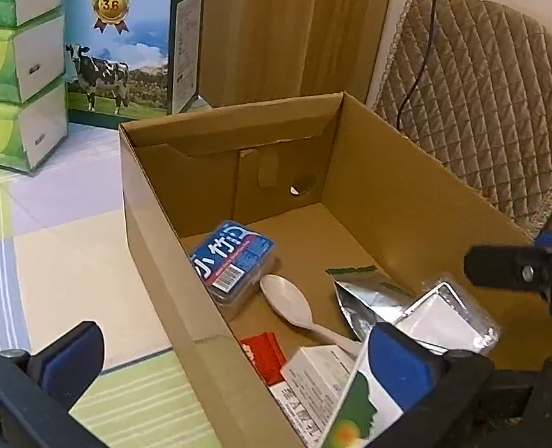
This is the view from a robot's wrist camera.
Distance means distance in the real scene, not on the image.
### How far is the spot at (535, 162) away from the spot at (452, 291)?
19in

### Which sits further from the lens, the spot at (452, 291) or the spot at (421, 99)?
the spot at (421, 99)

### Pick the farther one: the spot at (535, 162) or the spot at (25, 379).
the spot at (535, 162)

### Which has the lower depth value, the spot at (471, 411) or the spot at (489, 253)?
the spot at (471, 411)

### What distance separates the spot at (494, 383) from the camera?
4in

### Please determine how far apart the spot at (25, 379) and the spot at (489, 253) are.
7in

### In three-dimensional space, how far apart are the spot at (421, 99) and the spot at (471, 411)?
32in

